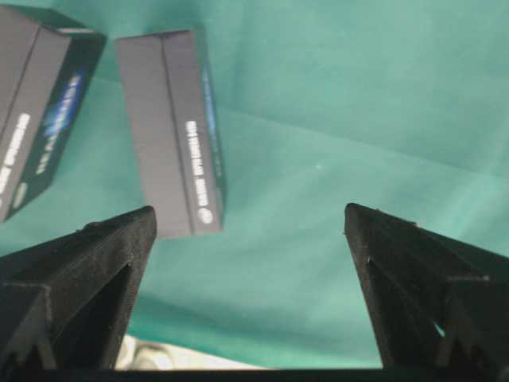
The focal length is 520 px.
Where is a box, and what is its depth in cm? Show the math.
Location: (163, 65)
Edge pixels: (158, 34), (188, 235)
Size in the image = √((188 − 158)² + (235 − 34)²) = 203 px
True size ≈ 14.1 cm
Distance = focal length × true size / size in the image = 520 × 14.1 / 203 = 36.1 cm
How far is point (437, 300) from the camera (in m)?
0.097
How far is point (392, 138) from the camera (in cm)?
45.0
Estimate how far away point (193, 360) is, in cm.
50.4
